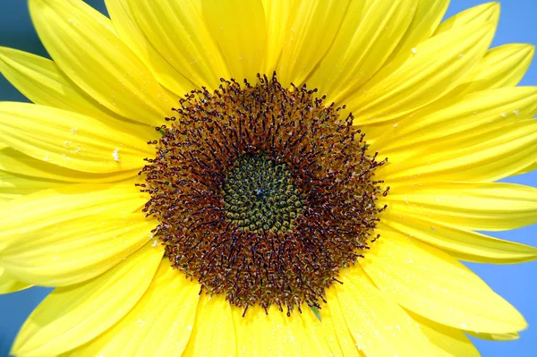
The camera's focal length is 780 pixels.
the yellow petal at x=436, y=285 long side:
4.6 centimetres
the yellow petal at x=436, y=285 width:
1.8 centimetres
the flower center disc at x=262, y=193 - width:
6.6 centimetres
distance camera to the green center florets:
22.4 centimetres
